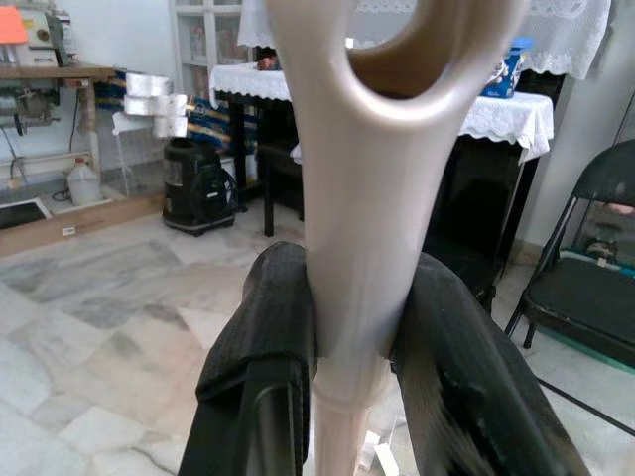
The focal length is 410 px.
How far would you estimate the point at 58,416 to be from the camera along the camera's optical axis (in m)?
0.943

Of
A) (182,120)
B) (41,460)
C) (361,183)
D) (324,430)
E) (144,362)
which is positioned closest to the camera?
(361,183)

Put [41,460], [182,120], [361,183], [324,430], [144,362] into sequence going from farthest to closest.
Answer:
[182,120], [144,362], [41,460], [324,430], [361,183]

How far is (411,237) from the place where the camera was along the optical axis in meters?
0.068

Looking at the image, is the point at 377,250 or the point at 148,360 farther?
the point at 148,360

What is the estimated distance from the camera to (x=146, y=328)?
122.2cm

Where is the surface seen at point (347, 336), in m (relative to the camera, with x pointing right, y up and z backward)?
(0.006, -0.021, -0.082)

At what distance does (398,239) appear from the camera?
6.6 centimetres

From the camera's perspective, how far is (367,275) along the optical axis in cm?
7.1

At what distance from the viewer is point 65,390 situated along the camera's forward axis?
100.9 cm

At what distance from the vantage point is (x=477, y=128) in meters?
1.180

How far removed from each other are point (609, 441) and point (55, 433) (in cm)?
131.8

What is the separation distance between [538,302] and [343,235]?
912 mm

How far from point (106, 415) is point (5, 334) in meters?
0.491

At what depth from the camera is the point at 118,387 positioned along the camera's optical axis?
3.362 feet

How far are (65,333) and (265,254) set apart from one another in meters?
1.354

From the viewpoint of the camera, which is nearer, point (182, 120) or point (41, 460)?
point (41, 460)

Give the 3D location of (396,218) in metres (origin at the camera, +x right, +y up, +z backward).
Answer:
(0.012, 0.003, -0.063)

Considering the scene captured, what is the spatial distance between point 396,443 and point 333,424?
3.069 feet

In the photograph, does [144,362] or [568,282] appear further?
[144,362]

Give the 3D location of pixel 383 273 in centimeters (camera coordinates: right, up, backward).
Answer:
(1.1, -0.7, -7.1)

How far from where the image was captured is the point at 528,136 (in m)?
1.097
